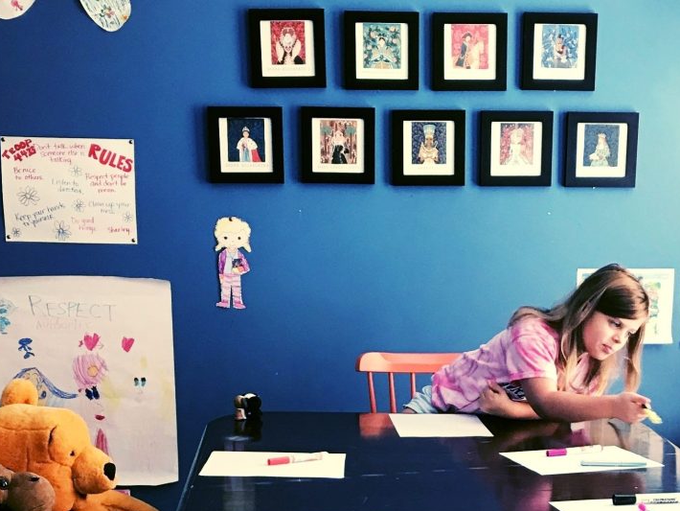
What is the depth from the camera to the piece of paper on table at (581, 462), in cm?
222.3
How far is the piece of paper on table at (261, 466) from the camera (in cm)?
215.6
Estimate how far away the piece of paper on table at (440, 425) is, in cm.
252.3
